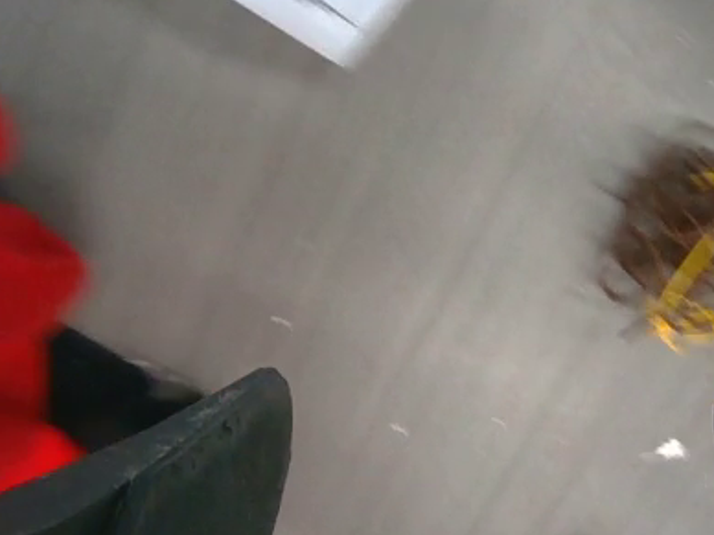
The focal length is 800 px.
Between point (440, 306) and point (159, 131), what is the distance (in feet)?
0.448

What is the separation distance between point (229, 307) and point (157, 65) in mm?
104

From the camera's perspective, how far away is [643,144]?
0.317m

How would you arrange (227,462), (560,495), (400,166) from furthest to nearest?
(560,495) → (400,166) → (227,462)

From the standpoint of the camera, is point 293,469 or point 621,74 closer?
point 621,74

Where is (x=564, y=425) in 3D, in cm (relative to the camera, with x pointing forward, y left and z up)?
(35.6, -9.6, -7.3)

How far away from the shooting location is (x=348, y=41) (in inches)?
11.52

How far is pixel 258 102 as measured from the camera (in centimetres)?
33.8

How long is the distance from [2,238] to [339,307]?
0.422 feet

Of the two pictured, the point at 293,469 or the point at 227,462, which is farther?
the point at 293,469

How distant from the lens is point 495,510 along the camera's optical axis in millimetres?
373

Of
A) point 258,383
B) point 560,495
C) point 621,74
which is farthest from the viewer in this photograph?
point 560,495

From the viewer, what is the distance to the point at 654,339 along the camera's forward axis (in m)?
0.338

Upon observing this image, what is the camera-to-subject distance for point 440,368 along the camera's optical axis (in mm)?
357

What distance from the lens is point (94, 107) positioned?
34.9 centimetres

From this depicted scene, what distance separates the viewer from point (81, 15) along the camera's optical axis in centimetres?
34.0

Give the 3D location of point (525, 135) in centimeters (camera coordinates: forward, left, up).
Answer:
(32.4, -7.0, 5.5)

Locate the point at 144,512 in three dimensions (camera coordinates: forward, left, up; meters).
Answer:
(0.095, 0.023, -0.028)

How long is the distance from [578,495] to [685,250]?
141mm

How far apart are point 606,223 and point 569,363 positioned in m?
0.066

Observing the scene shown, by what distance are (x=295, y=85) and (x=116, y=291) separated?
120 millimetres

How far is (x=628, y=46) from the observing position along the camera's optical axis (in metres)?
0.308
